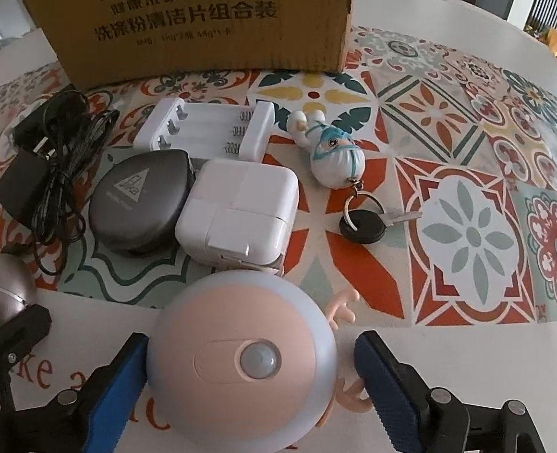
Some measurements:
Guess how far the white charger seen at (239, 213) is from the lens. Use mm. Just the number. 115
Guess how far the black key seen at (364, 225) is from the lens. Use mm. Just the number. 137
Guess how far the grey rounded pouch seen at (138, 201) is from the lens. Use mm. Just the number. 121
